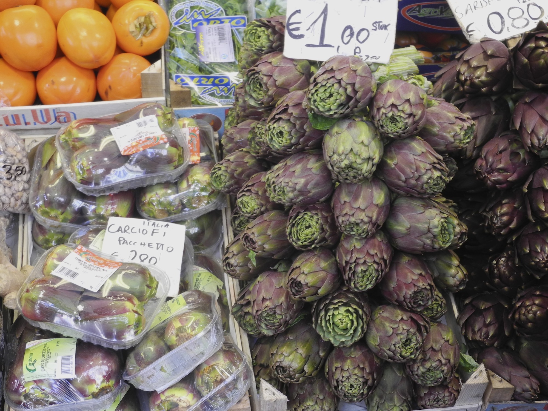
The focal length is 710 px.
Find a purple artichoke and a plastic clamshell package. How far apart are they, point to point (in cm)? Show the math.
Purple artichoke: pixel (412, 168), depth ≈ 95.1 cm
Plastic clamshell package: pixel (91, 302), depth ≈ 100.5 cm
Gap across the image ≈ 48.0 cm
Depth gap = 100.5 - 95.1 = 5.4 cm
Total distance = sqrt(gap across the image^2 + depth gap^2) = sqrt(48.0^2 + 5.4^2) = 48.3 cm
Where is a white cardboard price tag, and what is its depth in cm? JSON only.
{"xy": [147, 244], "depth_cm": 120.5}
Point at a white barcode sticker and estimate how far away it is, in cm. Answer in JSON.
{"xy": [86, 269], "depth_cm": 104.0}
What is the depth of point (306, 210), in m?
1.00
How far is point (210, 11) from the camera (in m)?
1.71
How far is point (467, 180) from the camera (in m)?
1.18
